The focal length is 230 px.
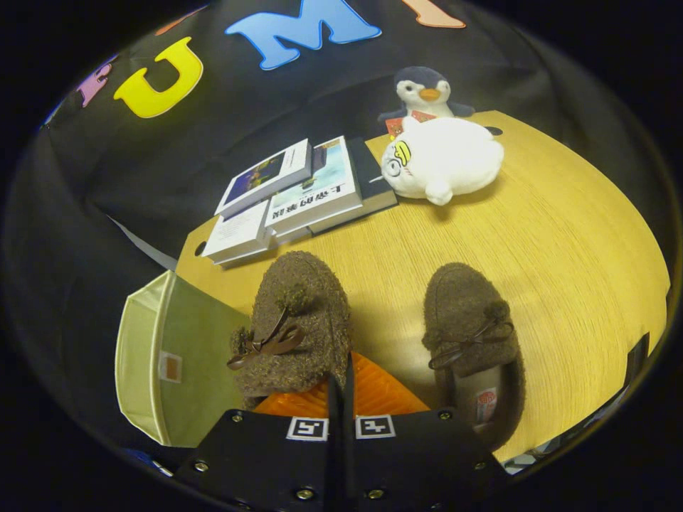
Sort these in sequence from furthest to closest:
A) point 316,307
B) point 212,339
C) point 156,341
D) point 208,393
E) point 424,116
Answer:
point 424,116 > point 212,339 > point 208,393 > point 156,341 > point 316,307

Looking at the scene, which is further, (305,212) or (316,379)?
(305,212)

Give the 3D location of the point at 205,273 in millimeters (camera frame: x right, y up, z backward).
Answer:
(-330, -46, -501)

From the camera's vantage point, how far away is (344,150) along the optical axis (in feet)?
1.389

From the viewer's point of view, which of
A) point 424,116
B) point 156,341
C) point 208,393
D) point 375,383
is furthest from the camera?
point 424,116

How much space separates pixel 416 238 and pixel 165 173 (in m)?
0.806

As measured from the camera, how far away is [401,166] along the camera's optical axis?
314mm

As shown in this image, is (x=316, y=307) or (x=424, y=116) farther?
(x=424, y=116)

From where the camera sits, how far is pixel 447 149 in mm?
267

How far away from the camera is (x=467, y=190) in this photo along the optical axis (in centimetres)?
28.7

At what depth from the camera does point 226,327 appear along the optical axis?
11.48 inches

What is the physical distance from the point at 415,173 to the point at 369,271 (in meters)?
0.173

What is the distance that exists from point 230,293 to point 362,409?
16.28 inches

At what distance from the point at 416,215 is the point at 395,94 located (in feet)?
1.596

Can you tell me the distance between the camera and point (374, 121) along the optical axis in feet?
1.881

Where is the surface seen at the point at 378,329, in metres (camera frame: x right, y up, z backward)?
(0.045, -0.103, -0.271)

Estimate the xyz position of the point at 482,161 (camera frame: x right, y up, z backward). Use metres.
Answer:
(0.194, 0.152, -0.255)

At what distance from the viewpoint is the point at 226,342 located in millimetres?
279

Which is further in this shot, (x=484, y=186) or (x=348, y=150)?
(x=348, y=150)

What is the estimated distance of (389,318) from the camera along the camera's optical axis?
10.76 inches

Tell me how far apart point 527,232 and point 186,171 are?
2.921 feet

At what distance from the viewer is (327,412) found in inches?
3.02

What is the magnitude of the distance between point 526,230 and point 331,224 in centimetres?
30.8
